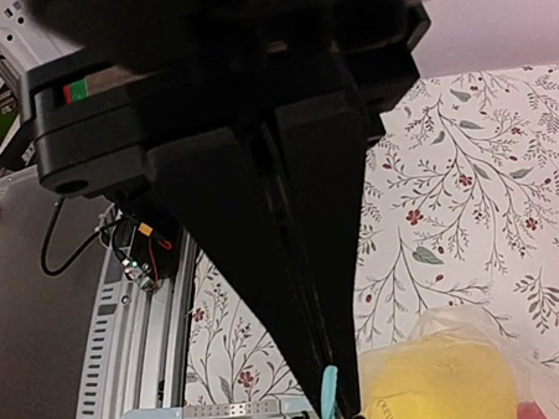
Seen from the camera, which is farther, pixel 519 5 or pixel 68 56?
pixel 519 5

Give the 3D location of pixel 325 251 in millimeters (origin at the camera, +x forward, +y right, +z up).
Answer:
(89, 10, -9)

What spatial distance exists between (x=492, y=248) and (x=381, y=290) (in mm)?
121

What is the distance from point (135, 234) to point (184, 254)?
0.227ft

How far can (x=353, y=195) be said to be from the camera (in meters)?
0.088

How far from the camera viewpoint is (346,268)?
0.091 m

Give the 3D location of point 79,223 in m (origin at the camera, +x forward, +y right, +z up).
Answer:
(0.588, -0.300, -0.020)

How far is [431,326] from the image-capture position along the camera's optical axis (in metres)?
0.356

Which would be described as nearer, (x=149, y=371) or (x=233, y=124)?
(x=233, y=124)

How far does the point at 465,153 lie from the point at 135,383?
45.3 centimetres

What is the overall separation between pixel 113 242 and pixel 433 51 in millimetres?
529

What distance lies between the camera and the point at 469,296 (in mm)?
361

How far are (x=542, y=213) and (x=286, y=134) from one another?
407 mm

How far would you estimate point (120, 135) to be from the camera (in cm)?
7.9

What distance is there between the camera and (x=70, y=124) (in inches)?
3.07

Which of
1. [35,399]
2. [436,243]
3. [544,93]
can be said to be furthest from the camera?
[544,93]

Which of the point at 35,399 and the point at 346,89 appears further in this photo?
the point at 35,399

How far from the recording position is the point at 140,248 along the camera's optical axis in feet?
1.618

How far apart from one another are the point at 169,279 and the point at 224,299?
8.1 cm

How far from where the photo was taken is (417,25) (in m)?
0.097

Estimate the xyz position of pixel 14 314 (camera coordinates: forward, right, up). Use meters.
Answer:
(0.528, -0.394, -0.150)

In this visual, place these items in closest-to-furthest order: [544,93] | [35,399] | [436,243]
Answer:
[436,243] < [35,399] < [544,93]

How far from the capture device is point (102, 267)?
52.3 centimetres
